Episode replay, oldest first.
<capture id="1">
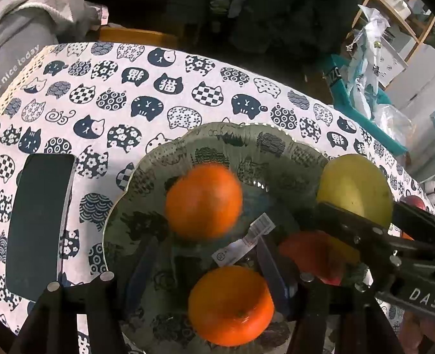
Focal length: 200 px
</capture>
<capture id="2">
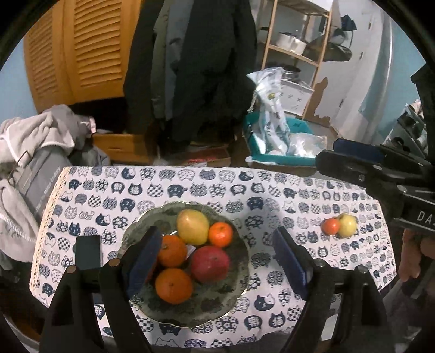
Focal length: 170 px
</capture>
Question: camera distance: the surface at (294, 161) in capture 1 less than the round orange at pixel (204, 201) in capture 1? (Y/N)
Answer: N.

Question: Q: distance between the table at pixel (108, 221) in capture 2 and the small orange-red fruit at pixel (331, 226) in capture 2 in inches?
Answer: 21.9 inches.

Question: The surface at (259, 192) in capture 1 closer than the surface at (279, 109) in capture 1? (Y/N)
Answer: Y.

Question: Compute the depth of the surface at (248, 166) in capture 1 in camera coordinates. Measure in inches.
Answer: 8.7 inches.

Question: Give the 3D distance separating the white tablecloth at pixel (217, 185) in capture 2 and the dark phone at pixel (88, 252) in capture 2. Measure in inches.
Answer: 13.9 inches.

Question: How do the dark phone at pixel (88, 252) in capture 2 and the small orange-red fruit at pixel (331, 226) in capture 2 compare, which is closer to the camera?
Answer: The dark phone.

